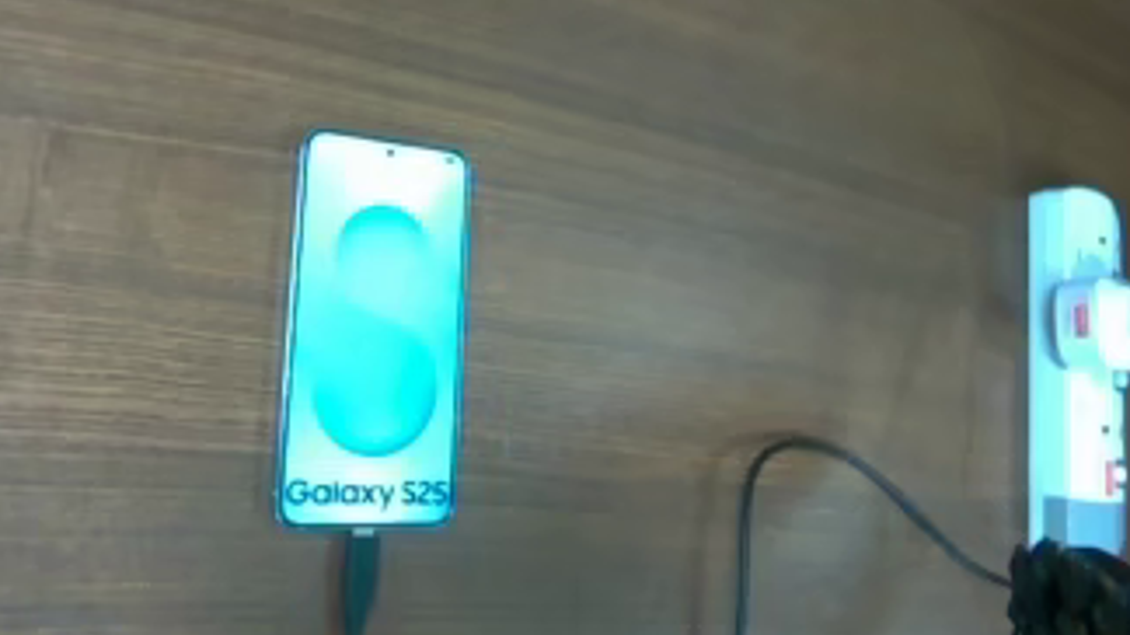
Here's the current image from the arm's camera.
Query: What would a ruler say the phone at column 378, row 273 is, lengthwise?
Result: That's around 14.4 centimetres.
